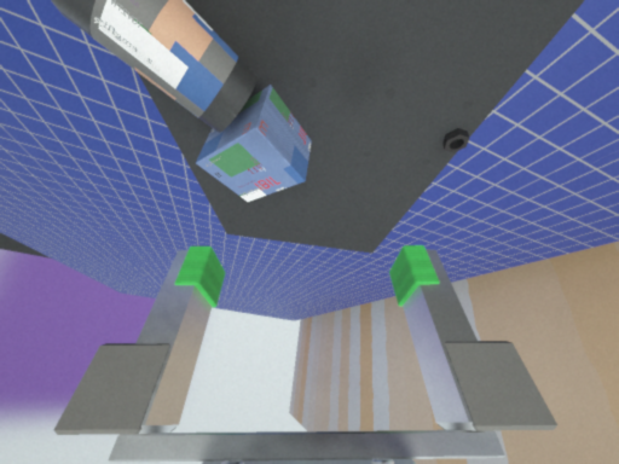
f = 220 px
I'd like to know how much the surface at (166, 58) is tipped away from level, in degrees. 22
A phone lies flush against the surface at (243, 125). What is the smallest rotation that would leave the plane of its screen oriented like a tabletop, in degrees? 90
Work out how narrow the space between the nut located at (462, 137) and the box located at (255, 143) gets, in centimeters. 11
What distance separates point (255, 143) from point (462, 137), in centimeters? 16
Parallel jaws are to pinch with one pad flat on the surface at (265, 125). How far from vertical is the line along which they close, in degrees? 90
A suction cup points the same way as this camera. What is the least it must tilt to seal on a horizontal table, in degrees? 62
